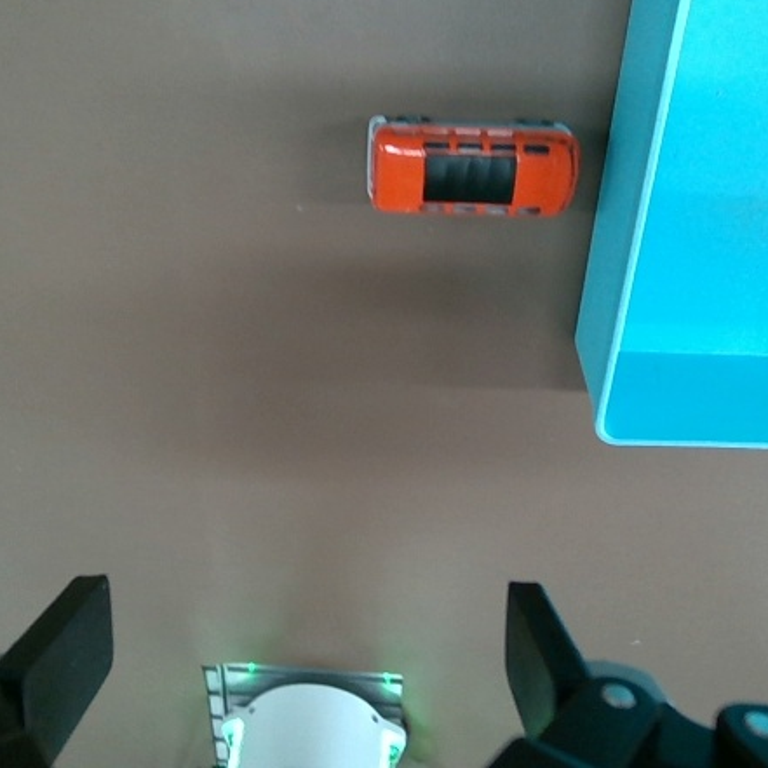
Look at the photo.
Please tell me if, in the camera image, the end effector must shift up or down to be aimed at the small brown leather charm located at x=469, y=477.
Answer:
This image doesn't seem to have a small brown leather charm in it.
